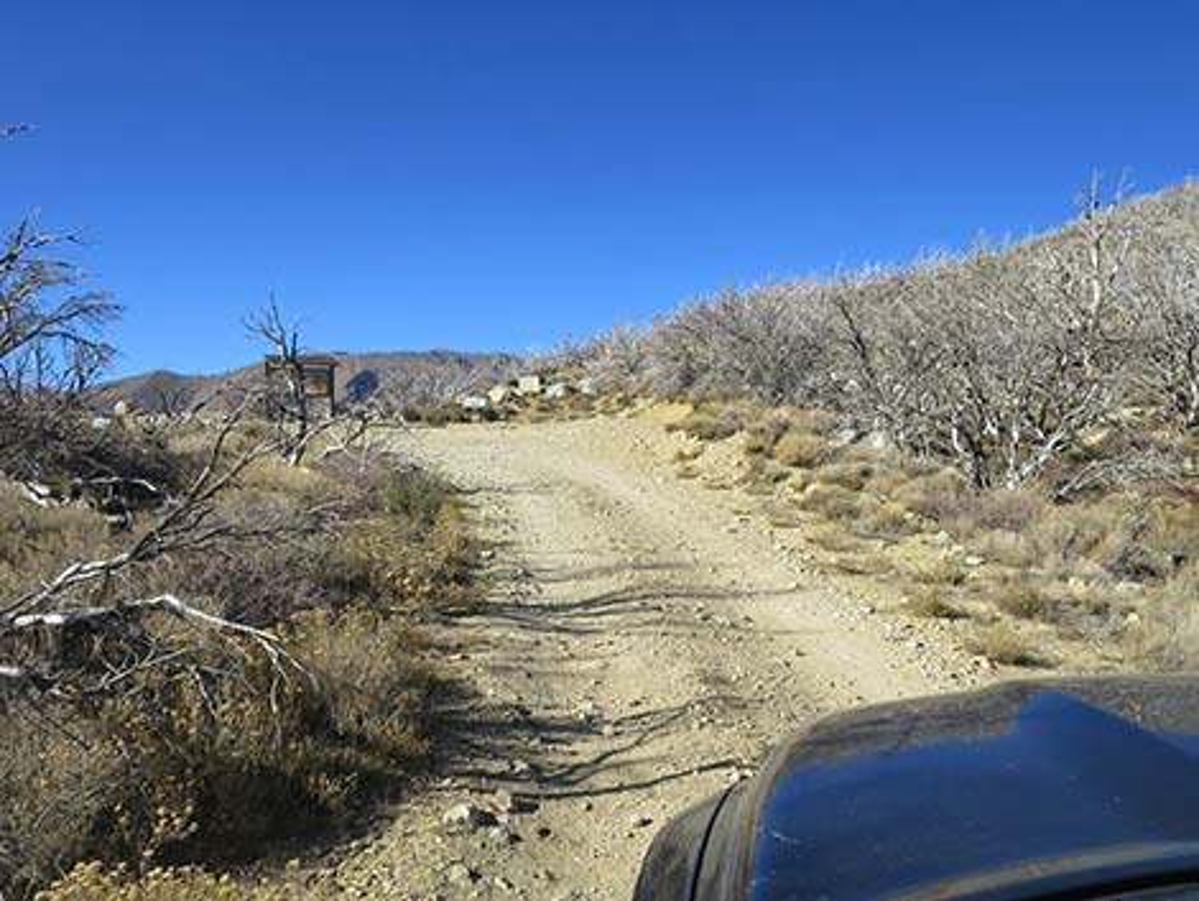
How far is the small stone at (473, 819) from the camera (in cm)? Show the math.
Edges: (443, 825), (494, 813)
True size ≈ 27.0 cm
Apparent size = √((494 − 443)² + (825 − 813)²) = 52 px
Focal length ≈ 930 px
Distance from the camera = focal length × true size / apparent size = 930 × 27.0 / 52 = 482.9 cm
